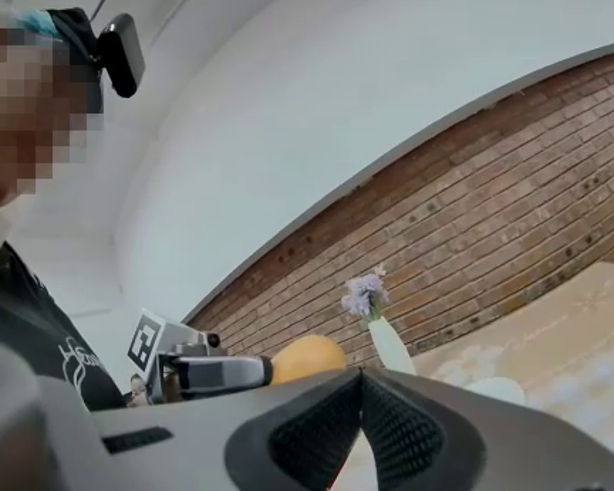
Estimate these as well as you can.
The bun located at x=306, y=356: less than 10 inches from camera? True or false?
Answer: true
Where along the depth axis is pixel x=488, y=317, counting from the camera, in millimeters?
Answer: 591 millimeters
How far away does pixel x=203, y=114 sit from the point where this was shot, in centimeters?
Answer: 135.3 centimeters
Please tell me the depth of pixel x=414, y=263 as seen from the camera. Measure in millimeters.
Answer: 765 millimeters
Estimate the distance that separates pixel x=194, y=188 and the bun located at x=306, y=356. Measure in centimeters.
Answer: 146.3 centimeters
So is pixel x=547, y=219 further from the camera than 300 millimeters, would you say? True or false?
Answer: true
